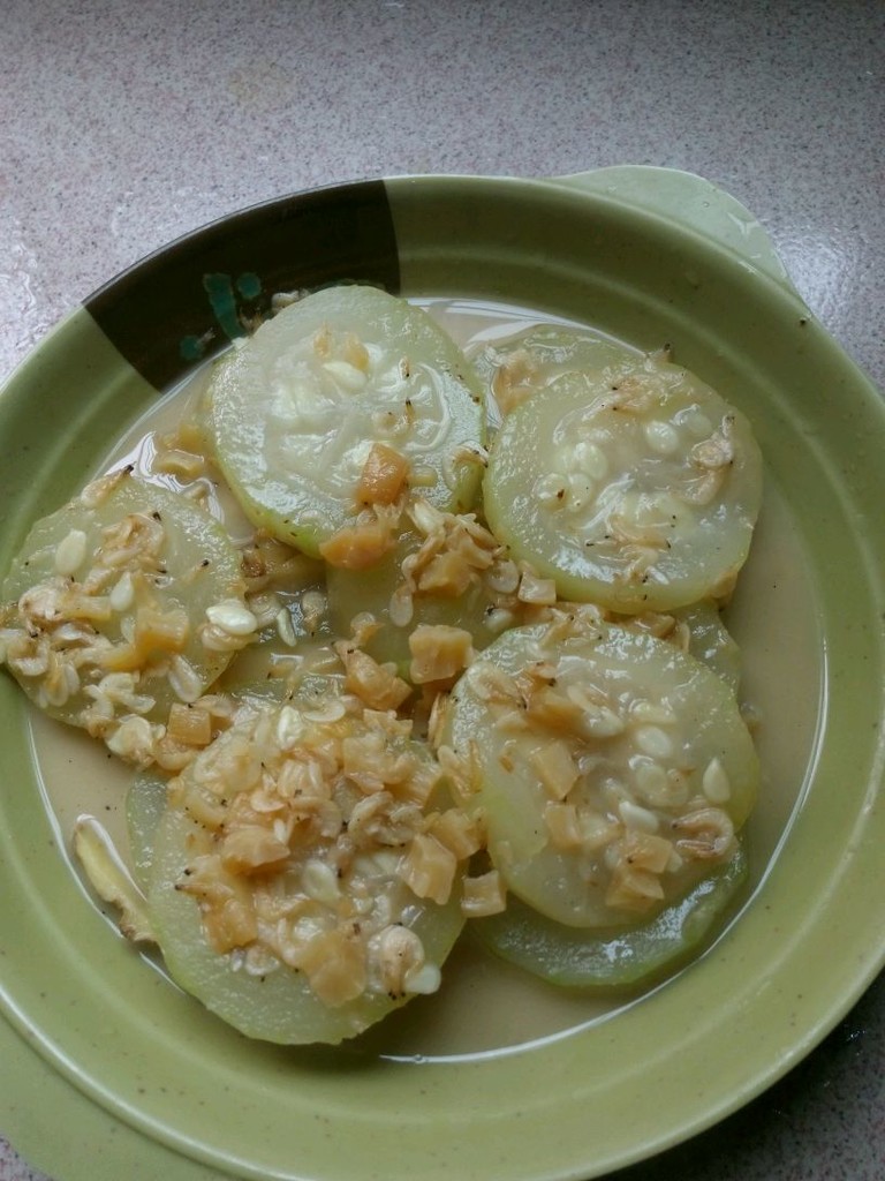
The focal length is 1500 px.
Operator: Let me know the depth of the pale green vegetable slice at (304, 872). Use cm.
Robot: 29.4cm.
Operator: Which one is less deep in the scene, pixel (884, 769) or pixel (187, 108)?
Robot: Pixel (884, 769).
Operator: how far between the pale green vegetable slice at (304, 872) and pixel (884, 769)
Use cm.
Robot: 12.0cm.
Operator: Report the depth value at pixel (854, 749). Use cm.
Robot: 31.4cm.
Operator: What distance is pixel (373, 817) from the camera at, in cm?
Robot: 29.4cm.
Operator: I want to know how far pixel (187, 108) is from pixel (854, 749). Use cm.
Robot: 23.7cm.
